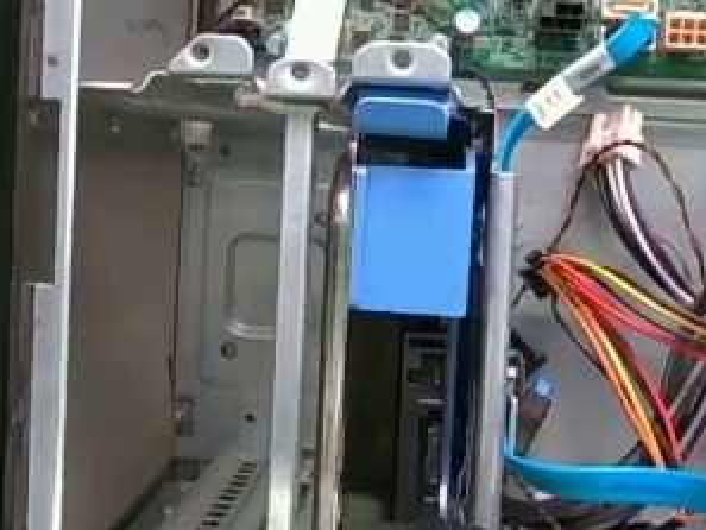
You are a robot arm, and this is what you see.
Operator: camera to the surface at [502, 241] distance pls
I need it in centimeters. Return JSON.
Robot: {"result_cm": 18.0}
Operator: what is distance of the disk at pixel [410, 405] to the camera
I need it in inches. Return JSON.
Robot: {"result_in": 7.0}
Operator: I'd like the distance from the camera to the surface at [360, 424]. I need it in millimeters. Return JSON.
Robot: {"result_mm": 180}
